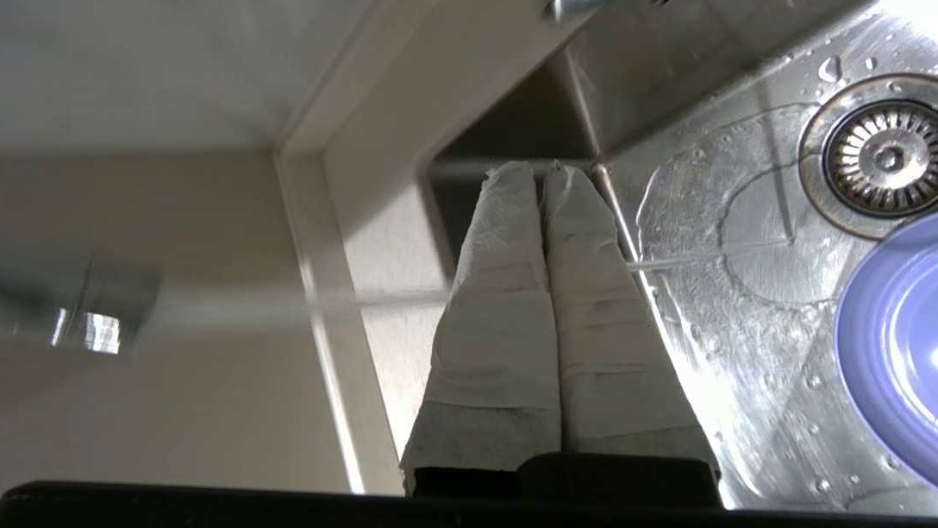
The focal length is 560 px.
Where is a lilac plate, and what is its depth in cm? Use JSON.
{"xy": [934, 313], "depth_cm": 37.4}
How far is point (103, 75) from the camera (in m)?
0.415
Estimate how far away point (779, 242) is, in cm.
45.5
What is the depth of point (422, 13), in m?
0.417
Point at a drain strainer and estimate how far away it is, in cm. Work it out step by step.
Pixel: (899, 142)
Opposite edges: (866, 80), (921, 212)
Apparent span = sqrt((921 - 866)^2 + (212 - 80)^2) = 143 px
True span ≈ 9.9 cm
Depth = focal length * true span / apparent span = 560 * 9.9 / 143 = 38.8 cm
